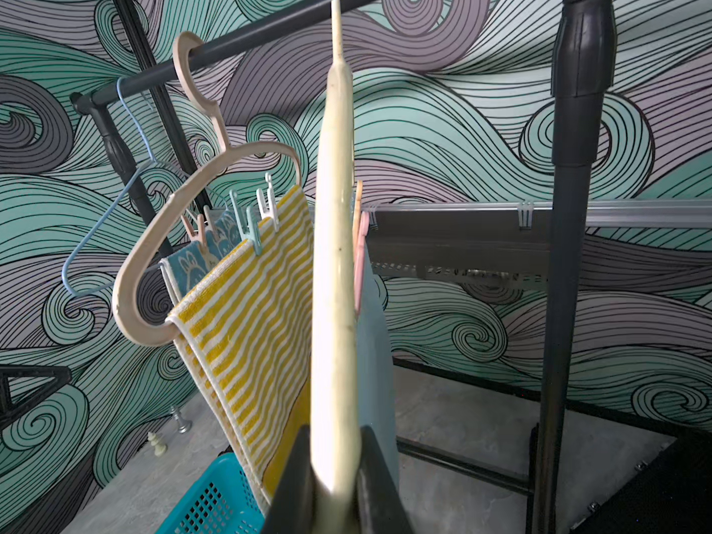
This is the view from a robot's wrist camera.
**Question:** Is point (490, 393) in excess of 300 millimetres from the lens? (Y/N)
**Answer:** Y

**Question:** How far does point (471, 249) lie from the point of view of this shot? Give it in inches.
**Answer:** Roughly 19.9 inches

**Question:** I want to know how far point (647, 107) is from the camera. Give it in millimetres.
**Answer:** Roughly 465 millimetres

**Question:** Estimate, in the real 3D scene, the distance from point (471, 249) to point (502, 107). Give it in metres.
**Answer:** Roughly 0.215 metres

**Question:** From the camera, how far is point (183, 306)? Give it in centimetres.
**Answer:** Roughly 27.7 centimetres

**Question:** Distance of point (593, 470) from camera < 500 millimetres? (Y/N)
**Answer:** N

